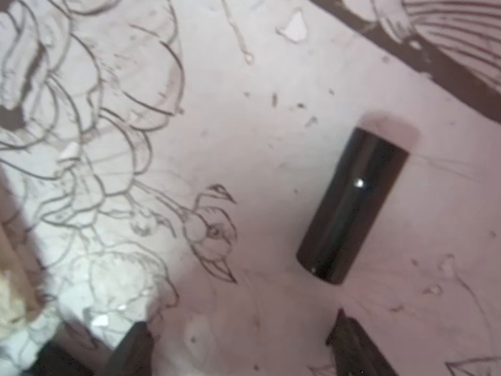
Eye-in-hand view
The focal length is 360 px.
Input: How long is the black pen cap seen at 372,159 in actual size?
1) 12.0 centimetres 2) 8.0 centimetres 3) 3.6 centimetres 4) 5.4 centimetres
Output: 3
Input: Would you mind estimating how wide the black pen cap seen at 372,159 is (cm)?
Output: 1.3 centimetres.
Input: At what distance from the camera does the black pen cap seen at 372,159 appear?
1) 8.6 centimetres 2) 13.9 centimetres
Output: 1
